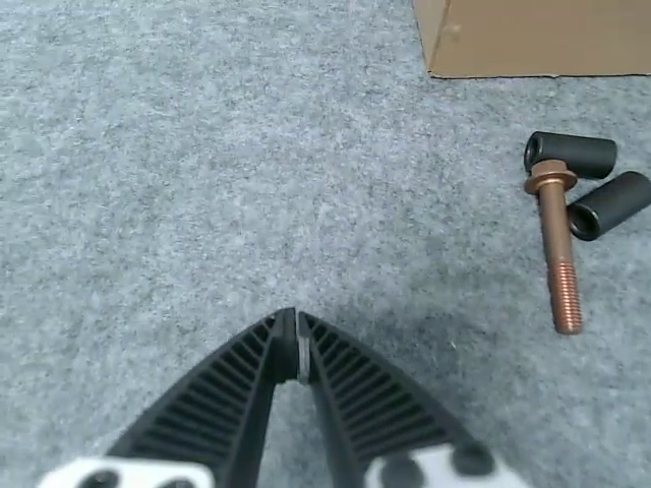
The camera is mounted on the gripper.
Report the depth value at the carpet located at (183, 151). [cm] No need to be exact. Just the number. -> 22
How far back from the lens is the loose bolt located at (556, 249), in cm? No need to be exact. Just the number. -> 19
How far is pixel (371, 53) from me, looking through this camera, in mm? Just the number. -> 254
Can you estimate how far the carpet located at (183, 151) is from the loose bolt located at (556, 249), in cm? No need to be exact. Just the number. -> 17
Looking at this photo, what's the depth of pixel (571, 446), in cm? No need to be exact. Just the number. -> 16
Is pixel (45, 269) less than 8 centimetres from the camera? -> no
